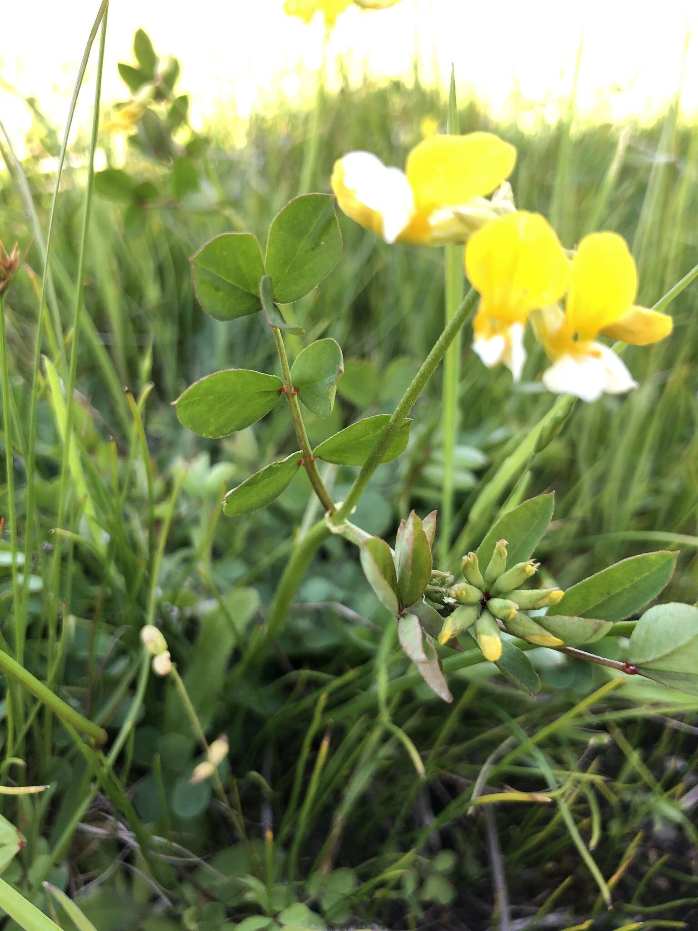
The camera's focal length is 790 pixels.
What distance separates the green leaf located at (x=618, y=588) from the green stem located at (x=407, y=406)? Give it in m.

About 0.027 m apart.

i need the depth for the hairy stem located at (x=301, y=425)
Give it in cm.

About 7.7 cm from the camera.

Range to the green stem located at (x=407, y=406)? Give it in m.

Maybe 0.068 m.

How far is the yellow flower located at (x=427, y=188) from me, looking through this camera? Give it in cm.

About 6.5 cm from the camera.

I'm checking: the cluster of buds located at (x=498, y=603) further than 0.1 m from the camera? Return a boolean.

False

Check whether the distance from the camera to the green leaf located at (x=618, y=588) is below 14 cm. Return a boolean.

True

